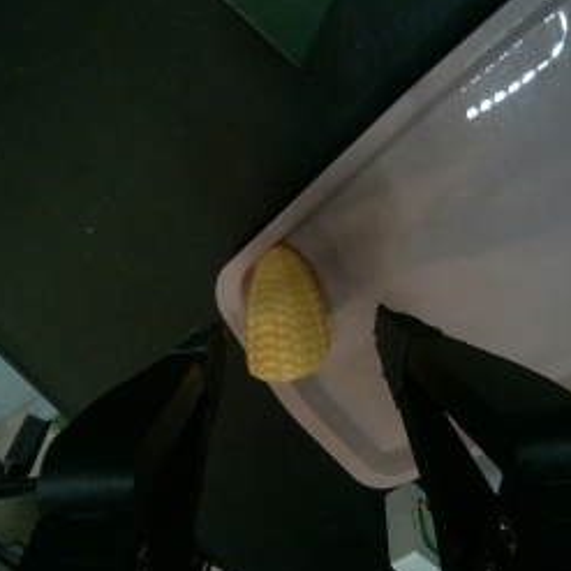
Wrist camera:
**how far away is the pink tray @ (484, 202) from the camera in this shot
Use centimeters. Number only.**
14.9

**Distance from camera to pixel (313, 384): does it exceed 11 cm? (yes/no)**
Yes

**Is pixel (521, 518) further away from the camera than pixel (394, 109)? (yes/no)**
No

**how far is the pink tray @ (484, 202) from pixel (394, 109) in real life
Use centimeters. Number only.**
5.1

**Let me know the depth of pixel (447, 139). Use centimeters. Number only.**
14.1

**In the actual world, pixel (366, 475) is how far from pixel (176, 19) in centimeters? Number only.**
20.2

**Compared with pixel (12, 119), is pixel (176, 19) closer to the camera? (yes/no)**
Yes

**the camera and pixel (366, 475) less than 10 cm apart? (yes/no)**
No

